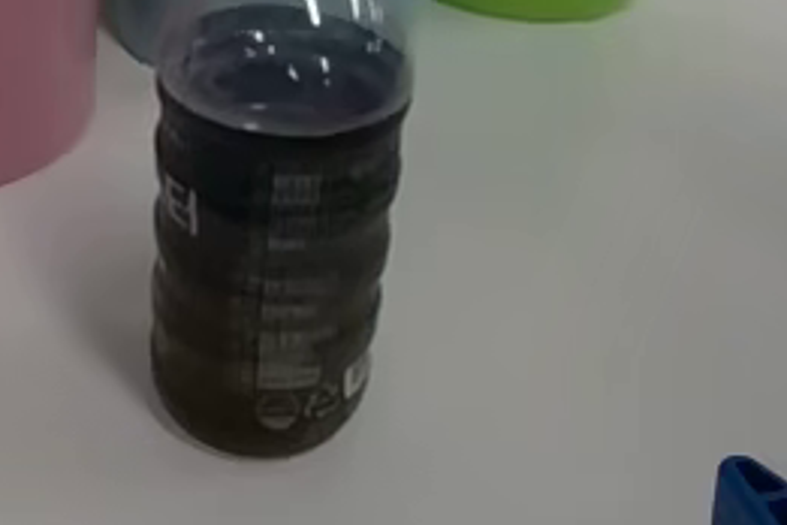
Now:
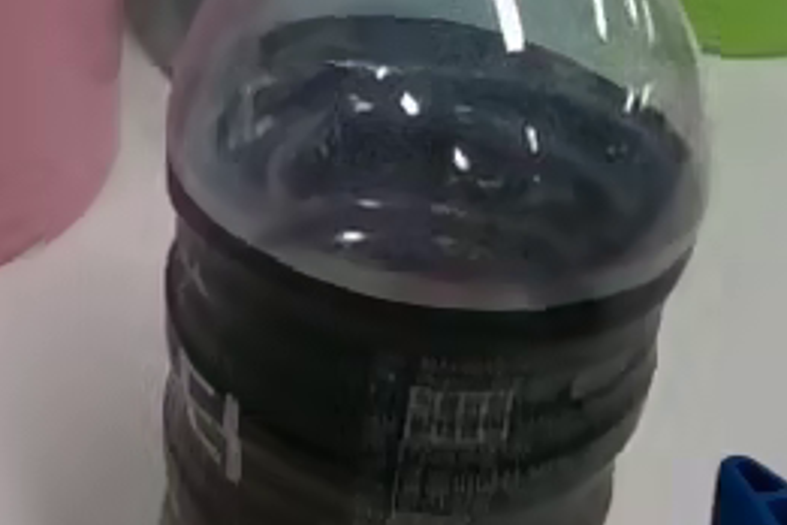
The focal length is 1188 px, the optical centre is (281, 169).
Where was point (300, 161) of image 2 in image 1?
[222, 75]
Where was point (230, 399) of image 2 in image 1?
[191, 191]
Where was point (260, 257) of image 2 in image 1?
[203, 119]
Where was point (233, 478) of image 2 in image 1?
[193, 233]
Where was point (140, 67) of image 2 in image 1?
[109, 48]
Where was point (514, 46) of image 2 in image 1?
[315, 23]
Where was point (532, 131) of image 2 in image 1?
[324, 60]
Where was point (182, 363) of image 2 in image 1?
[166, 181]
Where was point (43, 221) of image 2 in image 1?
[51, 146]
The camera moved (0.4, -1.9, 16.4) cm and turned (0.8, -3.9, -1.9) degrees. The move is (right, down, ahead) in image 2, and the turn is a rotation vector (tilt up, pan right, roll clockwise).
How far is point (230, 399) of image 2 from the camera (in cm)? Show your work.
In image 1: (191, 191)
Lens distortion: small
Without the rotation = (191, 191) rotated by (-0.8, 3.9, 1.9) degrees = (271, 206)
Disparity in y = 206 - 399 = -193 px
Pixels from centre = 206 - 169 = 37 px
Depth = (focal length × move down - pixels from centre × move ahead) / disparity = (1188 × (-1.9) - 37 × 16.4) / (-193) = (-2257.2 - 606.8) / (-193) = -2864 / (-193) = 14.8 cm
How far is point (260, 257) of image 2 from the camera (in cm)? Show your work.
In image 1: (203, 119)
Lens distortion: small
Without the rotation = (203, 119) rotated by (-0.8, 3.9, 1.9) degrees = (285, 134)
Disparity in y = 134 - 257 = -123 px
Pixels from centre = 134 - 169 = -35 px
Depth = (focal length × move down - pixels from centre × move ahead) / disparity = (1188 × (-1.9) - (-35) × 16.4) / (-123) = (-2257.2 - (-574)) / (-123) = -1683.2 / (-123) = 13.7 cm
